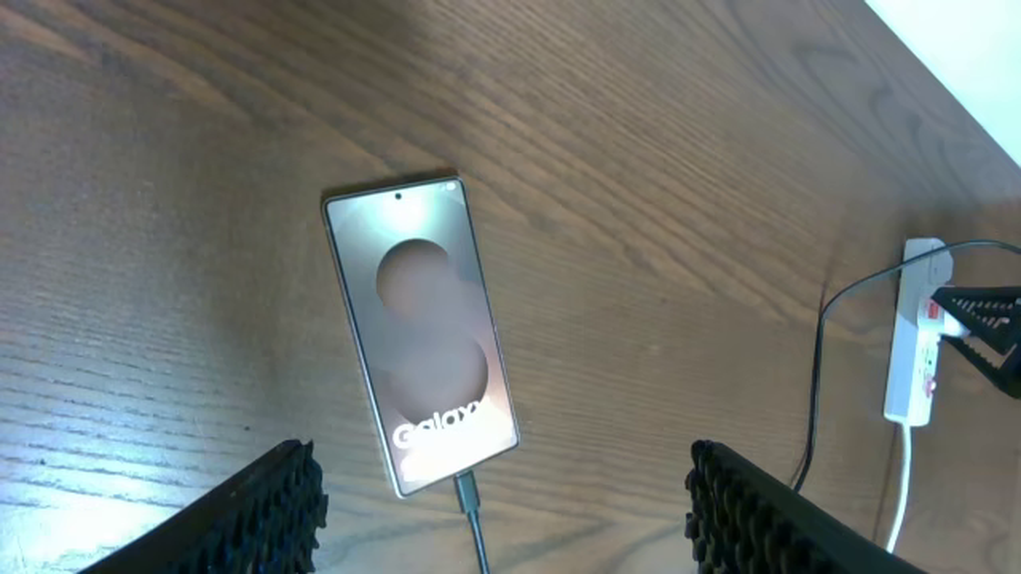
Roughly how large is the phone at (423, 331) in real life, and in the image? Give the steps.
Real span ≈ 15.9 cm
Endpoints: (390, 187), (456, 472)
Span in pixels = √((456 − 390)² + (472 − 187)²) = 293 px
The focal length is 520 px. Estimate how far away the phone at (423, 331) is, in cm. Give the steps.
Distance from the camera = focal length × real span ÷ span in pixels = 520 × 15.9 ÷ 293 = 28.2 cm
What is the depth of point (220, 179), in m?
0.237
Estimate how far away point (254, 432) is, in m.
0.245
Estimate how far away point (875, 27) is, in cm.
54.7
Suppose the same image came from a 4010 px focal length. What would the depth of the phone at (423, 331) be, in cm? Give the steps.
Distance from the camera = focal length × real span ÷ span in pixels = 4010 × 15.9 ÷ 293 = 217.6 cm
